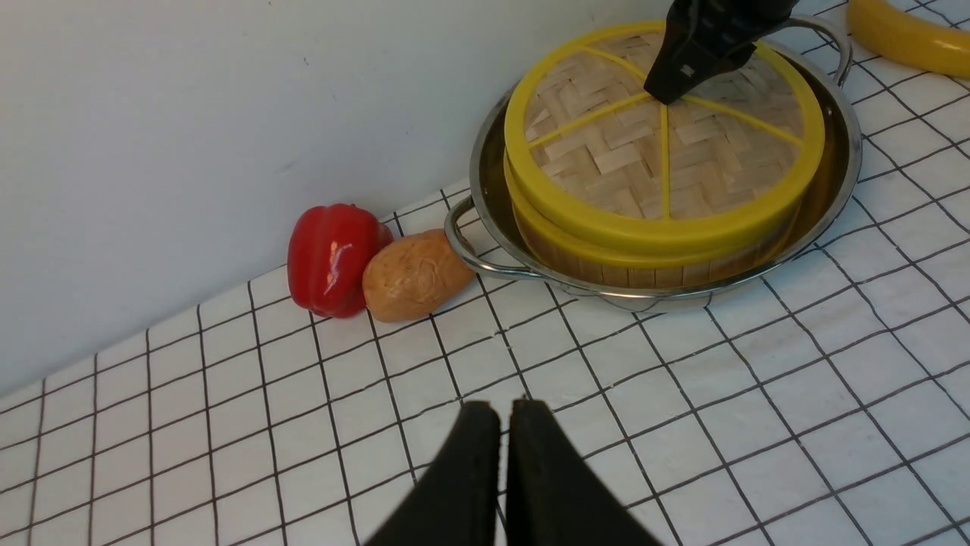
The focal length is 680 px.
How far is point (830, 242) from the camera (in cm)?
48.6
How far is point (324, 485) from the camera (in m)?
0.470
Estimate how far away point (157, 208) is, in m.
0.522
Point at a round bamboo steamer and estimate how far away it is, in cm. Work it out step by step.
Position in the image: (658, 188)
Opposite edges: (506, 154), (821, 154)
Size in the image = 821 − 506 = 315 px
Physical size ≈ 20.5 cm
Depth = focal length × physical size / size in the image = 680 × 20.5 / 315 = 44.3 cm
